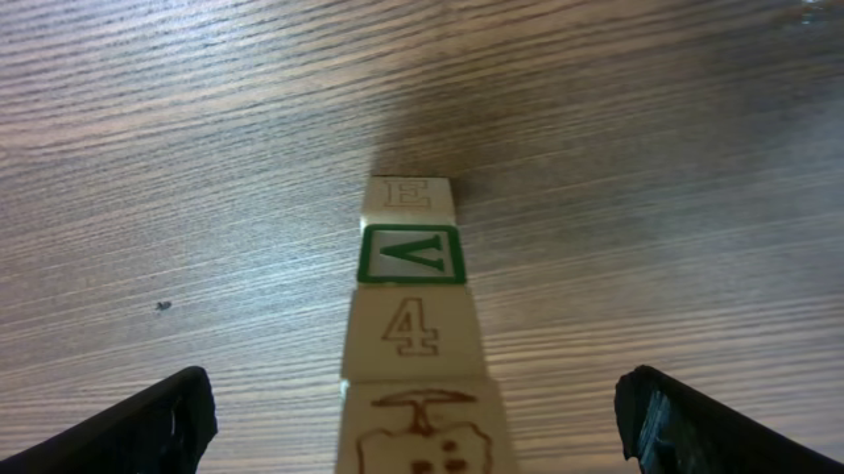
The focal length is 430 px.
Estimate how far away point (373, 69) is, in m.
0.139
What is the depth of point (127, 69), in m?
0.138
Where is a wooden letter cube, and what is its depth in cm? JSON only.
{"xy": [414, 333], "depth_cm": 9.6}
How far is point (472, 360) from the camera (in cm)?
9.0
